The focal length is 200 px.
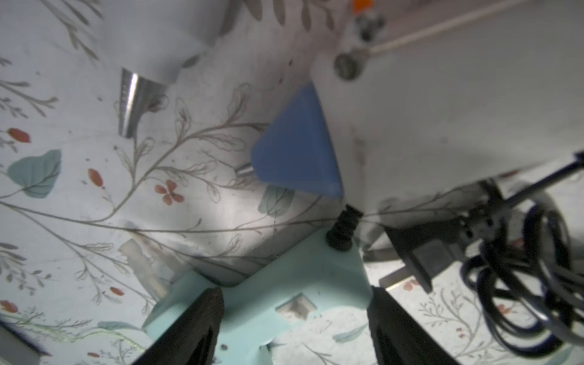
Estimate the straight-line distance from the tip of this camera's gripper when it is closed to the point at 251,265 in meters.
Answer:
0.027

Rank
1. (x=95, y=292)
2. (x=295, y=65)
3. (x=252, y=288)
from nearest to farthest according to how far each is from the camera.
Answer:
(x=295, y=65)
(x=252, y=288)
(x=95, y=292)

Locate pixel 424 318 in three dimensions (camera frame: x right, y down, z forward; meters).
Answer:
(0.078, 0.075, 0.121)

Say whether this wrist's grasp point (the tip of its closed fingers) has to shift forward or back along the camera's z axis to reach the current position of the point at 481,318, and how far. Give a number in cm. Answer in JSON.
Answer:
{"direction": "forward", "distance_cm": 2.4}

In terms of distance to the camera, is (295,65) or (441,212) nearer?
(295,65)

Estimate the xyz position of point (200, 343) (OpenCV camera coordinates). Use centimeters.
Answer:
(-3.6, 5.9, 7.9)

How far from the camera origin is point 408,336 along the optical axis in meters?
0.065

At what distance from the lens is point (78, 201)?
0.098 meters

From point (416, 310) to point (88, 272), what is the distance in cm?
19.1

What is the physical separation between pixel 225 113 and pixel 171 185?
0.041 meters

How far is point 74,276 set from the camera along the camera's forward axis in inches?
4.69

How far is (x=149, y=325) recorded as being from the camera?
0.098 metres

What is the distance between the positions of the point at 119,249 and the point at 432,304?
175 mm

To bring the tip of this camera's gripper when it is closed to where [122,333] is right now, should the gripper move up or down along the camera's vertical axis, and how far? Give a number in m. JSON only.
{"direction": "down", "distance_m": 0.046}

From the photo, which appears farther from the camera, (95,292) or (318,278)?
(95,292)

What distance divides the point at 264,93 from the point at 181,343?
84mm

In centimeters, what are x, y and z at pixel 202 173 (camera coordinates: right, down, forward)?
(-3.9, -0.3, 8.9)

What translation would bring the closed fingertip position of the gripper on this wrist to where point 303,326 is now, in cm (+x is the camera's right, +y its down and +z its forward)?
(0.7, 3.5, 3.3)

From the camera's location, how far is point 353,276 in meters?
0.076

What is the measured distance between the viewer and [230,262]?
0.109 meters

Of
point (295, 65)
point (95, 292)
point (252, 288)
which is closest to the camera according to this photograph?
point (295, 65)

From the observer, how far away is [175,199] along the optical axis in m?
0.095

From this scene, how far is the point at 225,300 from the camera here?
9.9 centimetres

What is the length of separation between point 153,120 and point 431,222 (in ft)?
0.412

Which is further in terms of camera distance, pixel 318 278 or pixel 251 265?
pixel 251 265

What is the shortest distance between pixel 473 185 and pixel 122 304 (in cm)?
20.0

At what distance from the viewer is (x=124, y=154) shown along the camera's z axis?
3.43 inches
